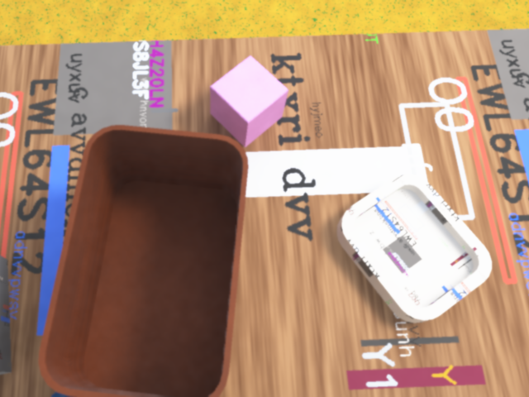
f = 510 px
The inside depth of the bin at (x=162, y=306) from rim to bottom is 2.8 in.
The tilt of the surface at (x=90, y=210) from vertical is 0 deg.
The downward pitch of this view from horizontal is 69 deg.
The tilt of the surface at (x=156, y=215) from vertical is 90 deg.
